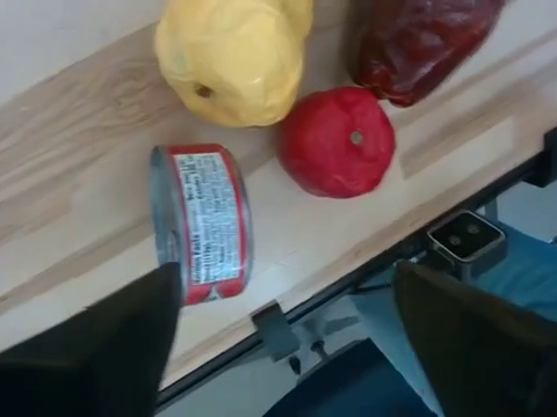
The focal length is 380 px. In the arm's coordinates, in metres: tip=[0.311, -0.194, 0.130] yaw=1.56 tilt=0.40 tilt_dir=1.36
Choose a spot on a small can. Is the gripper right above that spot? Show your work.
Small can: at (201, 213)
Going straight down, the gripper lands at: (223, 197)
Gap right in the image ≈ -0.011 m
Gap up in the image ≈ -0.005 m
Image right, in the arm's axes = (cos(yaw), sin(yaw)) = (cos(1.56), sin(1.56)) = (0.011, 1.000)
Image up, in the arm's axes = (-sin(yaw), cos(yaw)) = (-1.000, 0.011)
Move = gap right · image right + gap up · image up = -0.011 · (0.011, 1.000) + (-0.005) · (-1.000, 0.011) = (0.005, -0.011) m
Target = tip + move = (0.311, -0.194) + (0.005, -0.011) = (0.316, -0.205) m
Distance to move = √(0.005² + (-0.011)²) = 0.012 m
Lined up (within 0.02 m)? 0.012 < 0.02, so yes
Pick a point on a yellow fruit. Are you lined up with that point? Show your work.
Yellow fruit: at (229, 41)
Going straight down, the gripper lands at: (223, 197)
Gap right in the image ≈ 0.006 m
Gap up in the image ≈ 0.063 m
Image right, in the arm's axes = (cos(yaw), sin(yaw)) = (cos(1.56), sin(1.56)) = (0.011, 1.000)
Image up, in the arm's axes = (-sin(yaw), cos(yaw)) = (-1.000, 0.011)
Move = gap right · image right + gap up · image up = 0.006 · (0.011, 1.000) + 0.063 · (-1.000, 0.011) = (-0.063, 0.007) m
Target = tip + move = (0.311, -0.194) + (-0.063, 0.007) = (0.248, -0.187) m
Distance to move = √((-0.063)² + 0.007²) = 0.063 m
Lined up (within 0.02 m)? 0.063 ≥ 0.02, so no
